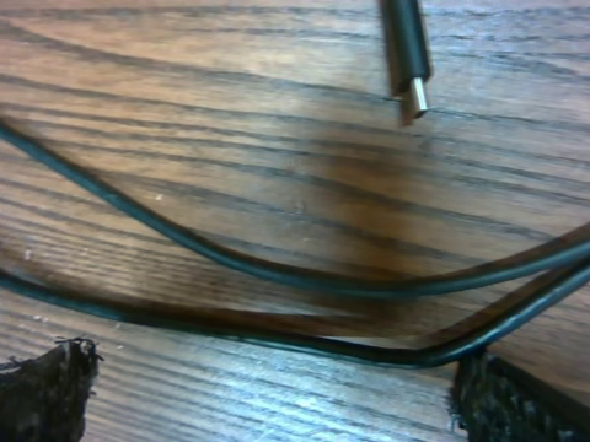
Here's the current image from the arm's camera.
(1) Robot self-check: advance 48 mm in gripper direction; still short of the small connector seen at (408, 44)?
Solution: no
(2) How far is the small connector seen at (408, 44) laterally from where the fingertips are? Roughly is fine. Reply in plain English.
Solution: To be in line with the small connector seen at (408, 44), the fingertips should slide 1 in right.
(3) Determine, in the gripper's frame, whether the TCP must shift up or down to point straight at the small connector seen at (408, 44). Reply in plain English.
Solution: To aim directly at the small connector seen at (408, 44), the end effector must shift, in its own frame, up.
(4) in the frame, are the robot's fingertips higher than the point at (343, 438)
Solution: Yes.
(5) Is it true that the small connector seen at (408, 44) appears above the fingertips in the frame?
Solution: Yes.
